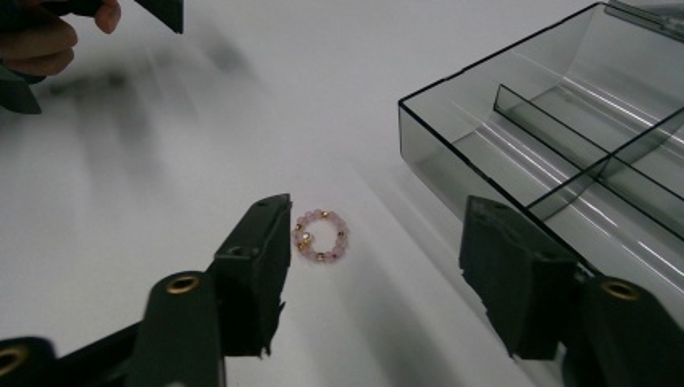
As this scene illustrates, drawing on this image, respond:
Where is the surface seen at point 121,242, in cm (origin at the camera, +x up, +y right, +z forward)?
(-2.6, -11.7, 18.6)

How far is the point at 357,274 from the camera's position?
0.155 meters

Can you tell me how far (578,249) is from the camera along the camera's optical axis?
0.145 m

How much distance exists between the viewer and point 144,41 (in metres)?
0.319

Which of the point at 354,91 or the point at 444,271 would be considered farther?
the point at 354,91

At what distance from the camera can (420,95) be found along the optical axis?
151mm

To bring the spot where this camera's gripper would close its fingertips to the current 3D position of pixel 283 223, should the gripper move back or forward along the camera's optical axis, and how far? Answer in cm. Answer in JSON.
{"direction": "back", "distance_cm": 2.2}

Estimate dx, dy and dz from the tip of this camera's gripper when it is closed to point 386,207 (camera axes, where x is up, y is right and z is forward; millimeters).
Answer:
(0, 13, 61)

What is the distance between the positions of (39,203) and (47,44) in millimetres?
104

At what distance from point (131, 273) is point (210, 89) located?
0.143 m

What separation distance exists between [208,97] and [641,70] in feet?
0.842

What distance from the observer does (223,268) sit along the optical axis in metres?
0.069

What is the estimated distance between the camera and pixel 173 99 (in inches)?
10.15

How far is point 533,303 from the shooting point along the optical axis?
6.9cm

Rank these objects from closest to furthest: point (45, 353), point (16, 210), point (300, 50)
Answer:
point (45, 353), point (16, 210), point (300, 50)

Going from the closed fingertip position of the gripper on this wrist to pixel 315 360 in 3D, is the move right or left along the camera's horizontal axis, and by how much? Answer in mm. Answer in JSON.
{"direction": "left", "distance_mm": 19}

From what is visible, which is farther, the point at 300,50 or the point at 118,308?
the point at 300,50

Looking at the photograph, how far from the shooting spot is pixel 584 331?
63 mm

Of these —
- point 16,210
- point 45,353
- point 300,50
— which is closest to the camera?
point 45,353

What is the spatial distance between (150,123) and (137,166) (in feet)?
0.136

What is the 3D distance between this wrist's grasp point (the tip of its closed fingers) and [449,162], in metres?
0.046

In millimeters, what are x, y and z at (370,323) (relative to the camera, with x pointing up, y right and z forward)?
(-53, 12, 142)

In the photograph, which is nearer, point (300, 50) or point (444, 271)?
point (444, 271)

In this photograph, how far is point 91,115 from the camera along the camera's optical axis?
26.1cm

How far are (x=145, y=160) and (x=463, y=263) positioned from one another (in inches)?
8.07

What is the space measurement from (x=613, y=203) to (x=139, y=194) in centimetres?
24.4

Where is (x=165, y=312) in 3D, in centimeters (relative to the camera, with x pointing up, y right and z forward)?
(-2.0, -3.0, 6.0)
